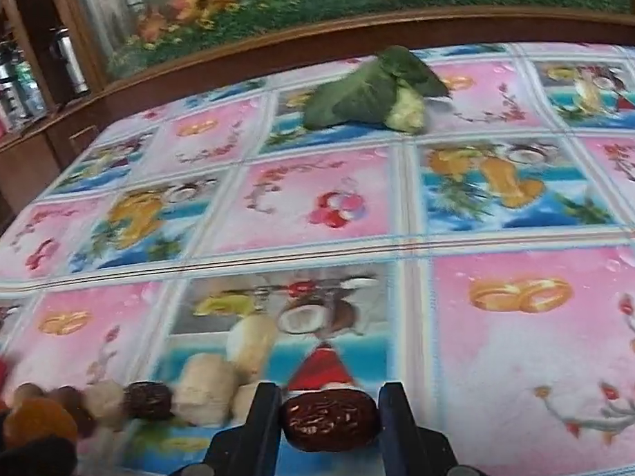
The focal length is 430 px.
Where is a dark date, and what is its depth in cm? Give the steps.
Pixel: (329, 419)
Endpoints: (326, 390), (334, 451)
Span in the image = √((334 − 326)² + (451 − 390)²) = 62 px
Actual span ≈ 1.8 cm
Distance = focal length × actual span ÷ span in the image = 430 × 1.8 ÷ 62 = 12.5 cm
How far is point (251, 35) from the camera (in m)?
1.07
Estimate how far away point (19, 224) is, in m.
0.39
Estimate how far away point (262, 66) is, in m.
1.09
